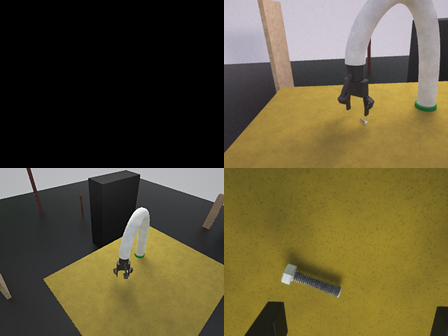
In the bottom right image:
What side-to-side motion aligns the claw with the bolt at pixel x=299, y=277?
Left by 3.9 centimeters
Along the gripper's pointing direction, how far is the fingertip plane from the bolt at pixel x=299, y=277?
2.9 centimeters
